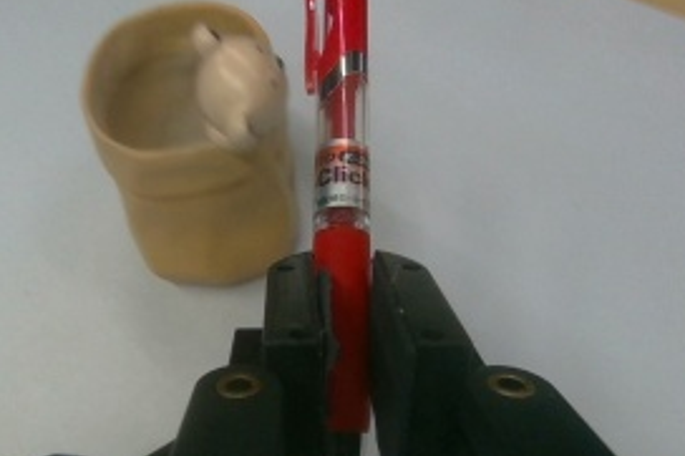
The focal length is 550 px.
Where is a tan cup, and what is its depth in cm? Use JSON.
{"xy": [210, 202], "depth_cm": 18.5}
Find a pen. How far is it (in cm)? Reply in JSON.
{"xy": [343, 81], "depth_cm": 10.9}
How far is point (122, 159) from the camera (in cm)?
17.2
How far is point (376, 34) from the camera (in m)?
0.31
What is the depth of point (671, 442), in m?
0.19
